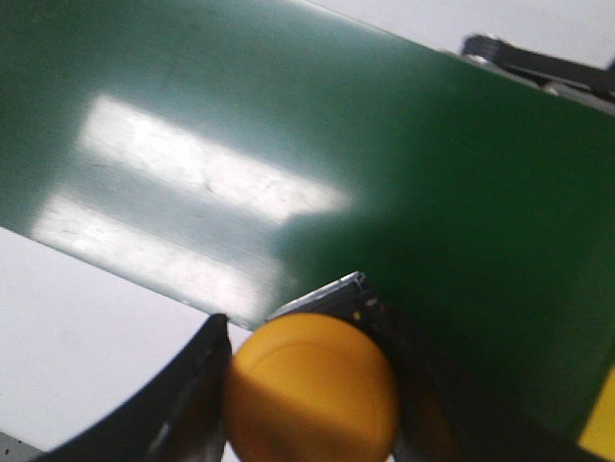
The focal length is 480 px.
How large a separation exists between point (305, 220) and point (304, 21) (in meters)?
0.090

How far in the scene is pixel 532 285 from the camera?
21.4cm

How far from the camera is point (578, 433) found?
215 millimetres

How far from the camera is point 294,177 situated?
8.58 inches

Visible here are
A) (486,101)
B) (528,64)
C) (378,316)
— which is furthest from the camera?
(528,64)

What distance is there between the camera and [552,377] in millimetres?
214

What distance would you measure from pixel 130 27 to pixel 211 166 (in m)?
0.074

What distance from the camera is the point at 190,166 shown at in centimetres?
22.0

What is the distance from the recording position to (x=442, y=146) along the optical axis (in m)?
0.215

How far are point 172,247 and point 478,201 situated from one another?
13.9 cm

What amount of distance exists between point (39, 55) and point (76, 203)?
7.1 centimetres

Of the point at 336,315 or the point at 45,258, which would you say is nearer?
the point at 336,315

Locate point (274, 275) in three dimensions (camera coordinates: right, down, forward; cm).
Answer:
(-1.5, 2.0, 21.8)

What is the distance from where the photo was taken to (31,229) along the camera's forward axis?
8.78 inches

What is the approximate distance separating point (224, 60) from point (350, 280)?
0.462 feet

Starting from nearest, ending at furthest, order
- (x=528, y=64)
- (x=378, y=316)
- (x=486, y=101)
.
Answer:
1. (x=378, y=316)
2. (x=486, y=101)
3. (x=528, y=64)

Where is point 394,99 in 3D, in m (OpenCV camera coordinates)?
(0.039, -0.059, 0.216)

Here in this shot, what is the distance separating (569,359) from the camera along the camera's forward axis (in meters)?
0.214

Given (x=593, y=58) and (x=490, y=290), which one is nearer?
(x=490, y=290)

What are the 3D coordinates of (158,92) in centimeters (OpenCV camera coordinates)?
(-6.8, -6.3, 22.0)

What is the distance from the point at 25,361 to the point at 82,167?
0.492 feet

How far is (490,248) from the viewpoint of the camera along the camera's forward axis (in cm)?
21.5
